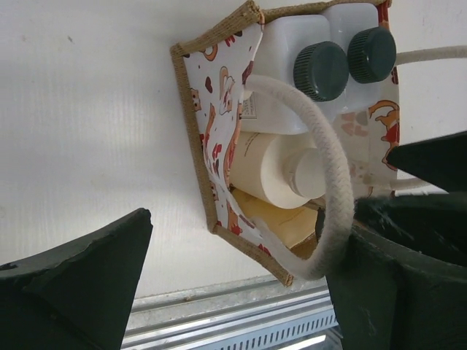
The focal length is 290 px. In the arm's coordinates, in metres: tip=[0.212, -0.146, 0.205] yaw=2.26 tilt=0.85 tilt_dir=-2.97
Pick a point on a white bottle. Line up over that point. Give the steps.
White bottle: pixel (276, 168)
Going straight down, the gripper lands at: (150, 168)
Error right in the image ≈ 0.069 m
Error up in the image ≈ 0.012 m
Image right, in the arm's axes = (cos(yaw), sin(yaw)) = (cos(2.26), sin(2.26)) = (-0.636, 0.772)
Image up, in the arm's axes = (-sin(yaw), cos(yaw)) = (-0.772, -0.636)
Move = error right · image right + error up · image up = 0.069 · (-0.636, 0.772) + 0.012 · (-0.772, -0.636) = (-0.053, 0.046) m
New position = tip + move = (0.212, -0.146) + (-0.053, 0.046) = (0.159, -0.100) m
Distance to move = √((-0.053)² + 0.046²) = 0.070 m
Lined up before moving (within 0.02 m)? 0.070 ≥ 0.02, so no
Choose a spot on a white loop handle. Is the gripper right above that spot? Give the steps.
White loop handle: pixel (328, 253)
Going straight down, the gripper lands at: (150, 168)
Error right in the image ≈ 0.011 m
Error up in the image ≈ -0.004 m
Image right, in the arm's axes = (cos(yaw), sin(yaw)) = (cos(2.26), sin(2.26)) = (-0.636, 0.772)
Image up, in the arm's axes = (-sin(yaw), cos(yaw)) = (-0.772, -0.636)
Move = error right · image right + error up · image up = 0.011 · (-0.636, 0.772) + (-0.004) · (-0.772, -0.636) = (-0.004, 0.011) m
New position = tip + move = (0.212, -0.146) + (-0.004, 0.011) = (0.208, -0.135) m
Distance to move = √((-0.004)² + 0.011²) = 0.012 m
Lined up (within 0.02 m)? 0.012 < 0.02, so yes
